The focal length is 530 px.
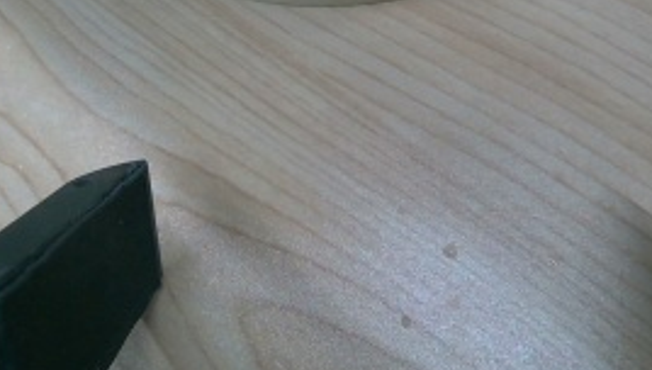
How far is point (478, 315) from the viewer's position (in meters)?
0.095

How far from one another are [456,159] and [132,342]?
0.069 m

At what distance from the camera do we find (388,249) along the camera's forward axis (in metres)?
0.100

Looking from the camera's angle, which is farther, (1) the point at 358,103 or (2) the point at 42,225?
(1) the point at 358,103

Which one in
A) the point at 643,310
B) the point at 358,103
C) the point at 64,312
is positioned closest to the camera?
the point at 64,312

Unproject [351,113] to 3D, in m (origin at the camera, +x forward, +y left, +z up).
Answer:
(0.112, -0.006, 0.015)

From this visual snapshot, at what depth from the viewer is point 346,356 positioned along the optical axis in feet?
0.309

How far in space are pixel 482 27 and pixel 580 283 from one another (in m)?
0.060

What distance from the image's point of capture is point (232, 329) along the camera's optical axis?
0.098 metres

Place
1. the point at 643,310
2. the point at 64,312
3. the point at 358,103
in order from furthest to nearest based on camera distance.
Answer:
the point at 358,103 → the point at 643,310 → the point at 64,312

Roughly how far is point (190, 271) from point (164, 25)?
60mm

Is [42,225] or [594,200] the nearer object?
[42,225]

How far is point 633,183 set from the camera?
10.1cm

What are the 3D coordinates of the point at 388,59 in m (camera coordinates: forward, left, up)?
(0.117, -0.014, 0.028)

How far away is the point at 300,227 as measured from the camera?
0.340ft

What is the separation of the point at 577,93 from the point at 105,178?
94 millimetres

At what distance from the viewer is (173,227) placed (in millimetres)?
106

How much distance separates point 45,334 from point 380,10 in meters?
0.094

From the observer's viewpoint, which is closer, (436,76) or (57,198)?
(57,198)

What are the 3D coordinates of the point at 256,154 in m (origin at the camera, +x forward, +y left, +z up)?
(0.110, 0.014, 0.006)

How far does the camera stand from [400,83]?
0.114 metres

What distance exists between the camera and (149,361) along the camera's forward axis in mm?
97

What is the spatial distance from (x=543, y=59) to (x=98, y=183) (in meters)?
0.093
